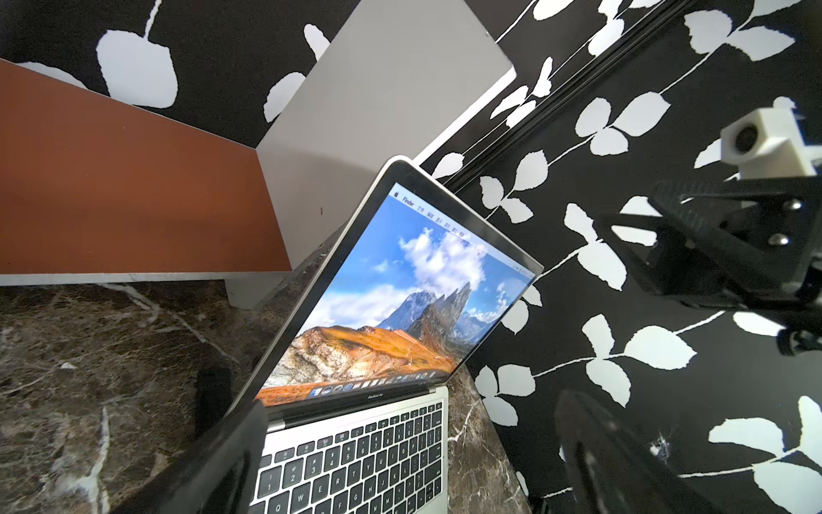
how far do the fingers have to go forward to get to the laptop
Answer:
Approximately 124 millimeters
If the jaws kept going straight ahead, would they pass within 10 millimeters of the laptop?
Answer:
Nope
